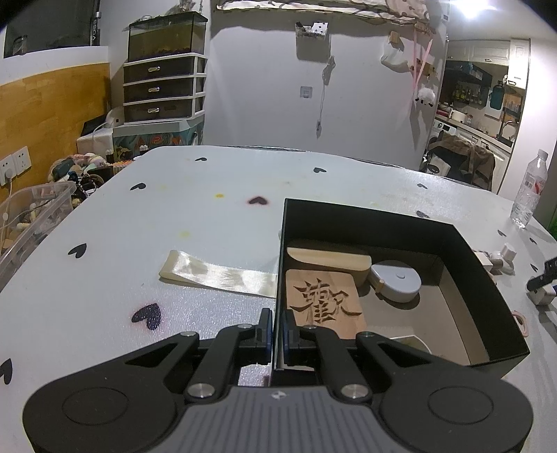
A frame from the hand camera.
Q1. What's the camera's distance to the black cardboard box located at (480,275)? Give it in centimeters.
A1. 19.4 centimeters

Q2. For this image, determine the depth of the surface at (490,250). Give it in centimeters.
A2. 35.3 centimeters

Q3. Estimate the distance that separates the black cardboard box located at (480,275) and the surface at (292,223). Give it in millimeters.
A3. 198 millimeters

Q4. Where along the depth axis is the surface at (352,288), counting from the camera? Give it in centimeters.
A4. 22.4 centimeters

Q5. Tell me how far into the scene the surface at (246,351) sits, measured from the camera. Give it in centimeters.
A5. 9.5 centimeters

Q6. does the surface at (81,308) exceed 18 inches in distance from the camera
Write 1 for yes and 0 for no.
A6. 0

